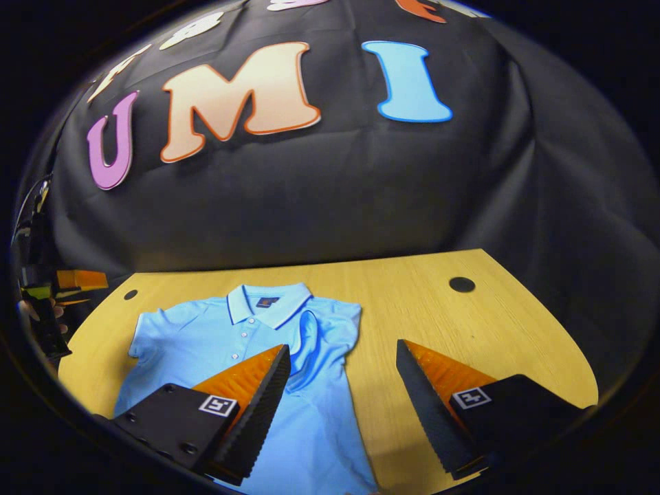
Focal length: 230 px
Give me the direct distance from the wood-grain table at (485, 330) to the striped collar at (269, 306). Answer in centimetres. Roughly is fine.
It comes to 38 cm.
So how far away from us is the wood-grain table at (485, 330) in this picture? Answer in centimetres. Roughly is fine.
Somewhere near 26 cm.
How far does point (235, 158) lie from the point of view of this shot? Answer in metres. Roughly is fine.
Depth: 0.38 m.
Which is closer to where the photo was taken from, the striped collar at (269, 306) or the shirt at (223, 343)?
The shirt is nearer.
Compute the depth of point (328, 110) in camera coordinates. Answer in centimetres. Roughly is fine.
Roughly 35 cm.
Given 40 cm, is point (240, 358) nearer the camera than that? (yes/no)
yes
